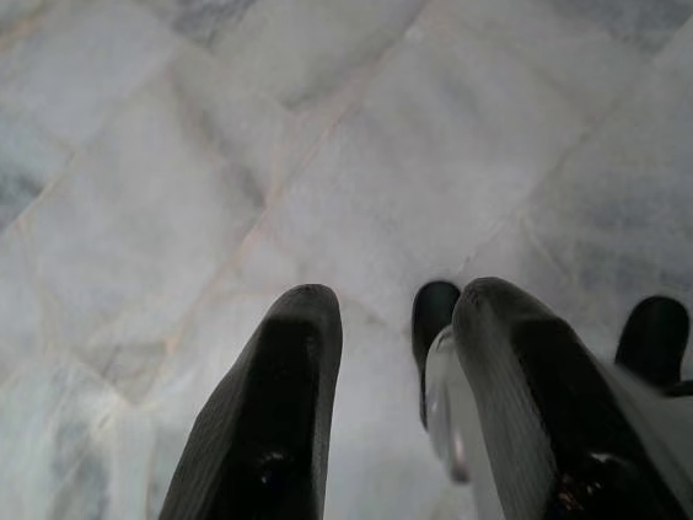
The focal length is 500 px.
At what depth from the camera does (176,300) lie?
2.277ft

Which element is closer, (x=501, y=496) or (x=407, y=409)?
(x=501, y=496)

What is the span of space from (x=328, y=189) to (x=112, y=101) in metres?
0.344

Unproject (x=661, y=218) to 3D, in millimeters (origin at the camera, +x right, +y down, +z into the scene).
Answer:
(397, -53, 615)

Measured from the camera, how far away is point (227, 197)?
69.2 centimetres

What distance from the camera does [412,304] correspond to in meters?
0.646

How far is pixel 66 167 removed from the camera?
28.87 inches

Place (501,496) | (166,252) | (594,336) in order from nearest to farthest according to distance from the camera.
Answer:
(501,496) < (594,336) < (166,252)

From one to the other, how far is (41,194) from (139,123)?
0.178 metres

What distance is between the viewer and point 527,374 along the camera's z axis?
0.217ft

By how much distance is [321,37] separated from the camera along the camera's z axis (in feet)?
2.255

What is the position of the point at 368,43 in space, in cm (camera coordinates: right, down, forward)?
(2.9, -29.2, 67.7)

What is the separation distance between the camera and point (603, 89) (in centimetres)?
63.3

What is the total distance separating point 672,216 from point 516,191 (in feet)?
0.642

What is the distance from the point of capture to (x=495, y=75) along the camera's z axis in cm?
65.0

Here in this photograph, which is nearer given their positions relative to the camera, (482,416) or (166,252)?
(482,416)

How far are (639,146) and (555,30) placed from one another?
0.186 metres

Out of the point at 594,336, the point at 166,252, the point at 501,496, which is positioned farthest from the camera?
the point at 166,252

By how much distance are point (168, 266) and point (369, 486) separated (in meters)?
0.398

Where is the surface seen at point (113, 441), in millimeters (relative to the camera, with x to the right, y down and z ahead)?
(-318, 249, 692)

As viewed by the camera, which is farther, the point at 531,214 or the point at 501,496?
the point at 531,214

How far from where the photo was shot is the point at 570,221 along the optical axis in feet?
2.060

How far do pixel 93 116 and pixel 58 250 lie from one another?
0.199m
